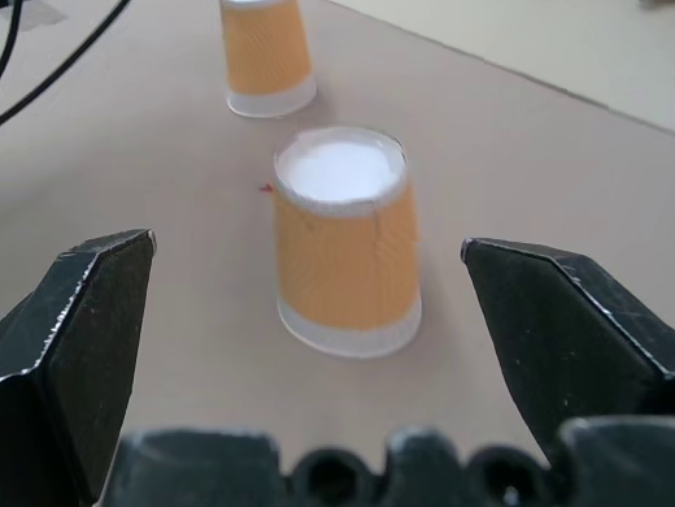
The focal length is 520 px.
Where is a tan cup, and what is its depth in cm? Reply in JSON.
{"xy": [271, 83], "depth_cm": 38.0}
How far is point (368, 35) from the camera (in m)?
0.476
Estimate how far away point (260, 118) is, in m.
0.392
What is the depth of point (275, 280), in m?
0.269
